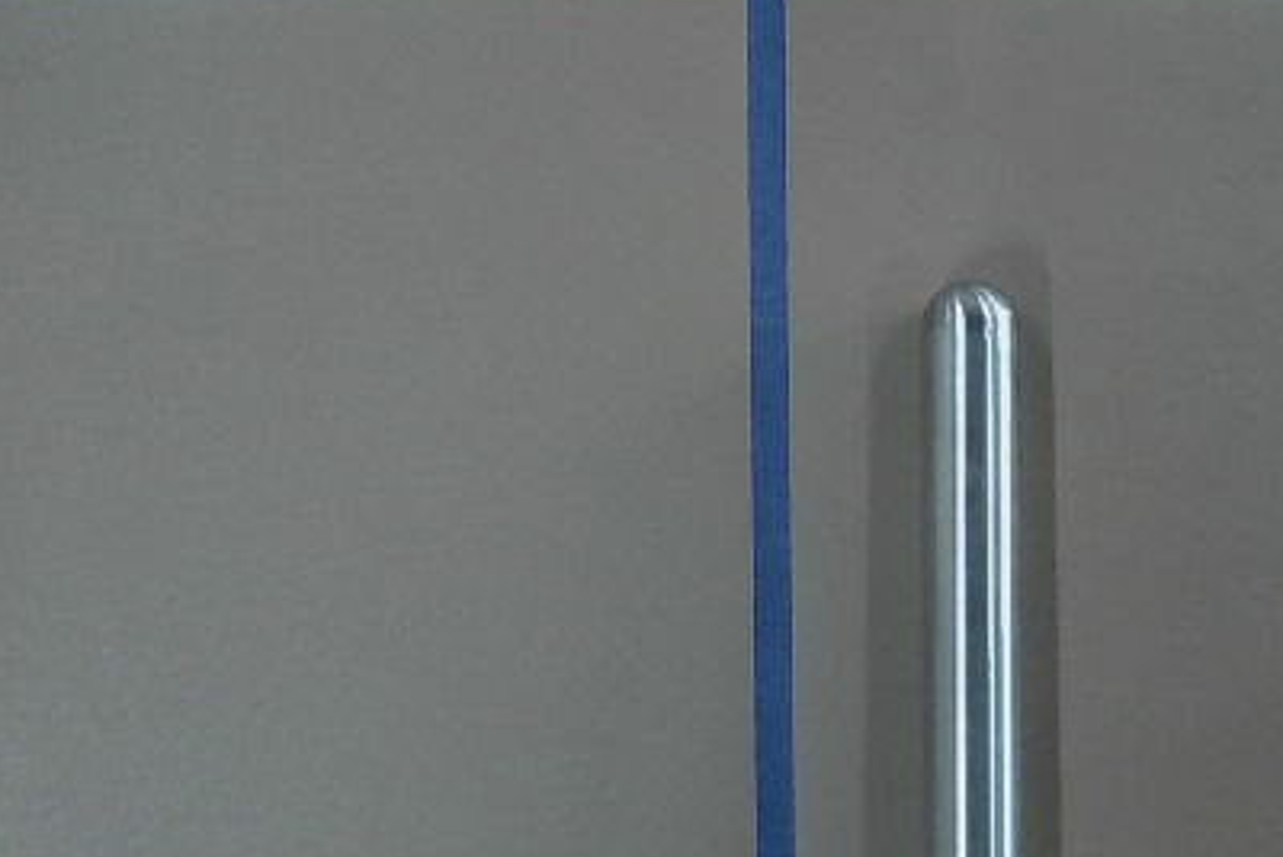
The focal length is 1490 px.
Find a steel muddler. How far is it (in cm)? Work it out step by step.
Position in the image: (973, 643)
Opposite edges: (931, 648), (1015, 648)
Size in pixels = 1015 - 931 = 84 px
Real size ≈ 2.1 cm
Depth = focal length · real size / size in pixels = 1490 · 2.1 / 84 = 37.2 cm
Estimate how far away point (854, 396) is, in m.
0.387
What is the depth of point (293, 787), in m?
0.377
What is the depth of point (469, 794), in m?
0.380
